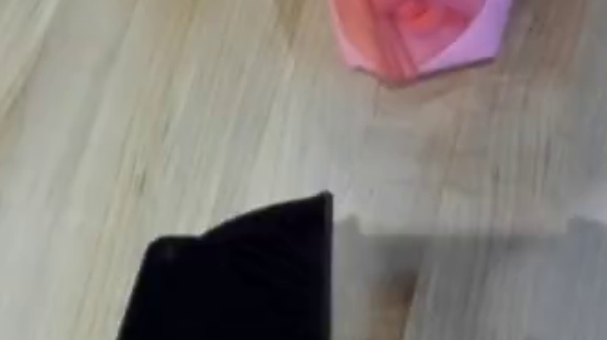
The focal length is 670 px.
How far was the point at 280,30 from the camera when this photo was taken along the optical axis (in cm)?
34.6

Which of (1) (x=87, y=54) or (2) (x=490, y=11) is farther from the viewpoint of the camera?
(1) (x=87, y=54)

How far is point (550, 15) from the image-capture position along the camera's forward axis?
319mm

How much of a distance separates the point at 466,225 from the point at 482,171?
2.6 centimetres

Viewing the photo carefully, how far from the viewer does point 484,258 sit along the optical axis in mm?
304

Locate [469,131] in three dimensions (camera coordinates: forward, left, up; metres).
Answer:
(0.316, -0.080, 0.018)

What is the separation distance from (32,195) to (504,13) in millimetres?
254

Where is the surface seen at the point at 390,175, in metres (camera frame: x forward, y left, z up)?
(0.320, -0.042, -0.003)

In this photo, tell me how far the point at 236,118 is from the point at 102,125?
73 millimetres

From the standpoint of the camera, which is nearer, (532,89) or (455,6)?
(455,6)

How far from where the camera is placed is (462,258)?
30.5cm

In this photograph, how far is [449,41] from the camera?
0.289m

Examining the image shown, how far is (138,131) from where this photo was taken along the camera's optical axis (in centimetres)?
35.1

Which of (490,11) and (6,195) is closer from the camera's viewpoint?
(490,11)

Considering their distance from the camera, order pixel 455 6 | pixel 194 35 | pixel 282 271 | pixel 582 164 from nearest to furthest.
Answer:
pixel 282 271
pixel 455 6
pixel 582 164
pixel 194 35

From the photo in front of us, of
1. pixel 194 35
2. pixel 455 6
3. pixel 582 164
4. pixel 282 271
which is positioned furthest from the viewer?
pixel 194 35

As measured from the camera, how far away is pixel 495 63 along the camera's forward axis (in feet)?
1.051

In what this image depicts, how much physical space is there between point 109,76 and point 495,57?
200 millimetres

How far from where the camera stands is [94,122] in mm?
357

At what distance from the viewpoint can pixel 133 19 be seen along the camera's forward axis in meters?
0.364

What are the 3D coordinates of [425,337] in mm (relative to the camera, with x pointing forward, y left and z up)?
(302, -56, -76)

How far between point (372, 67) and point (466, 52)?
0.144 feet

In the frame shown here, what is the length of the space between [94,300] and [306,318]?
9.08 inches
